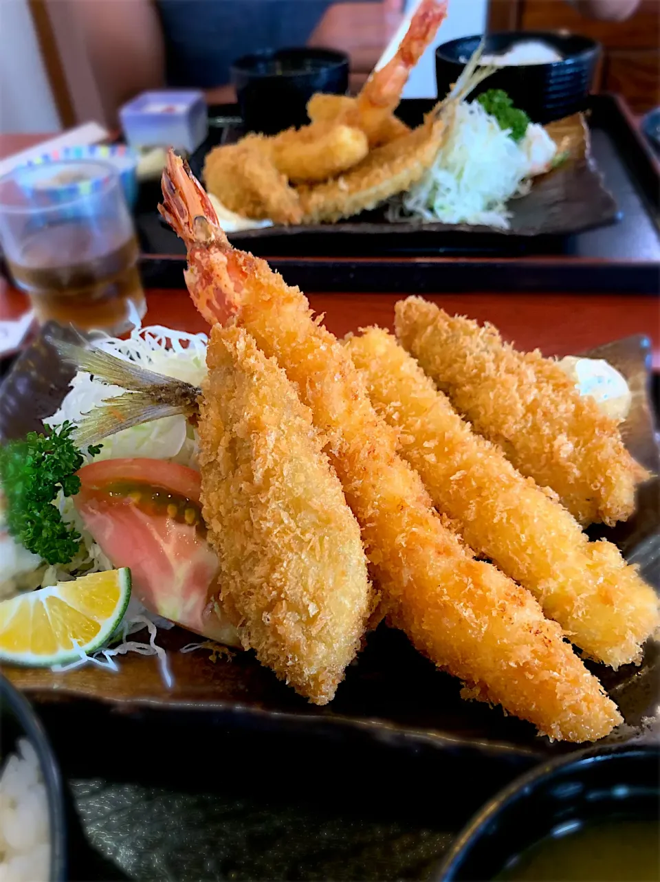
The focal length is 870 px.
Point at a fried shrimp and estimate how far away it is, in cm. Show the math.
Position in the image: (394, 495)
Endpoints: (164, 174), (570, 738)
Apparent size = √((570 - 164)² + (738 - 174)²) = 695 px
Actual size ≈ 21.6 cm
Depth = focal length × actual size / apparent size = 870 × 21.6 / 695 = 27.0 cm
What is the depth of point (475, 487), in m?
0.284
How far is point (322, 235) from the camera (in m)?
0.419
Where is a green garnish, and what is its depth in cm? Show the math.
Position in the image: (504, 112)
Endpoints: (485, 92), (524, 136)
Apparent size = √((524 - 485)² + (136 - 92)²) = 59 px
Actual size ≈ 3.2 cm
Depth = focal length × actual size / apparent size = 870 × 3.2 / 59 = 47.2 cm
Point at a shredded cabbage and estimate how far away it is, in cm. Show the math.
Position in the image: (470, 174)
Endpoints: (391, 220), (530, 126)
Apparent size = √((530 - 391)² + (220 - 126)²) = 168 px
Actual size ≈ 8.7 cm
Depth = focal length × actual size / apparent size = 870 × 8.7 / 168 = 45.1 cm
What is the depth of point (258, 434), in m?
0.266
